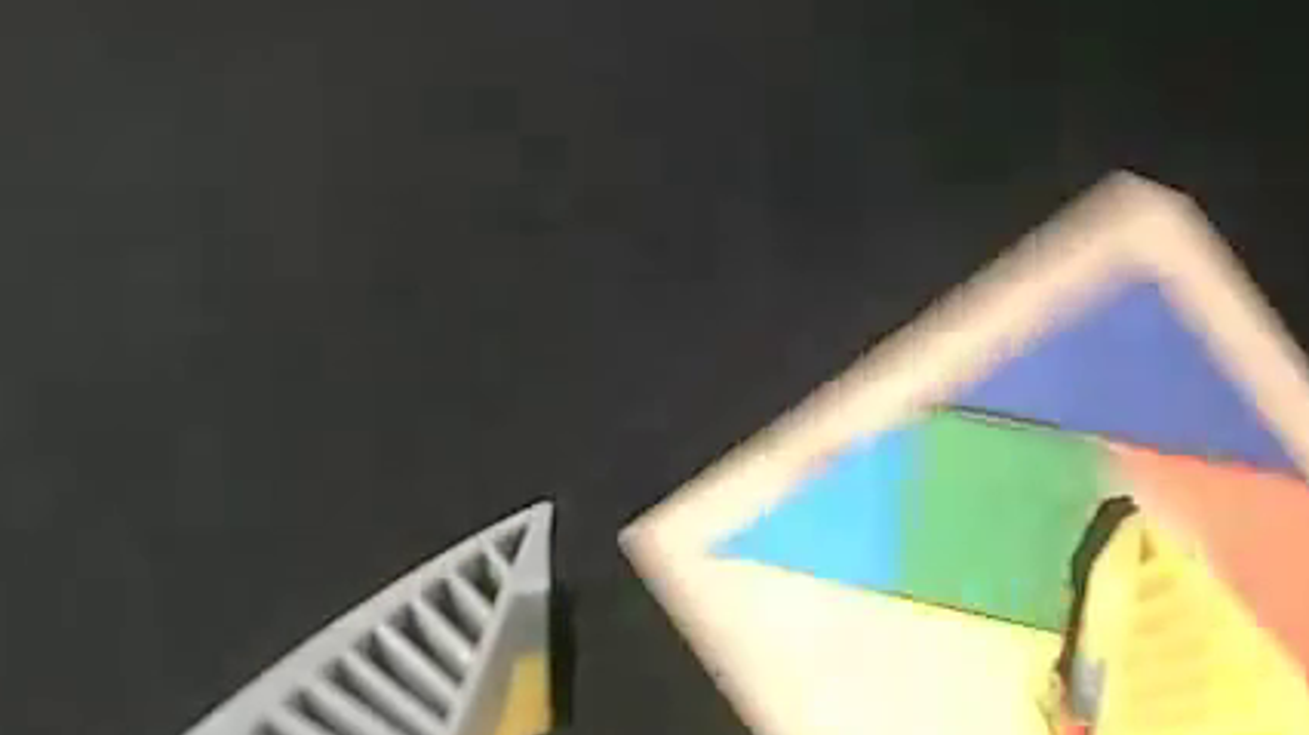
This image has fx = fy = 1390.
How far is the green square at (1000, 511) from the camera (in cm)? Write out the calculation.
Physical size ≈ 3.6 cm
Edge pixels: (979, 611), (1020, 425)
Apparent size = √((1020 − 979)² + (611 − 425)²) = 190 px
Distance from the camera = focal length × physical size / apparent size = 1390 × 3.6 / 190 = 26.3 cm
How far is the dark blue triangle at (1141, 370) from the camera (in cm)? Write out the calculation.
Physical size ≈ 3.0 cm
Edge pixels: (1126, 442), (1160, 286)
Apparent size = √((1160 − 1126)² + (442 − 286)²) = 160 px
Distance from the camera = focal length × physical size / apparent size = 1390 × 3.0 / 160 = 26.1 cm
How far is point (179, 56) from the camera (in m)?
0.283
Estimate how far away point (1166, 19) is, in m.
0.263
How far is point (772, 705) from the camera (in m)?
0.268
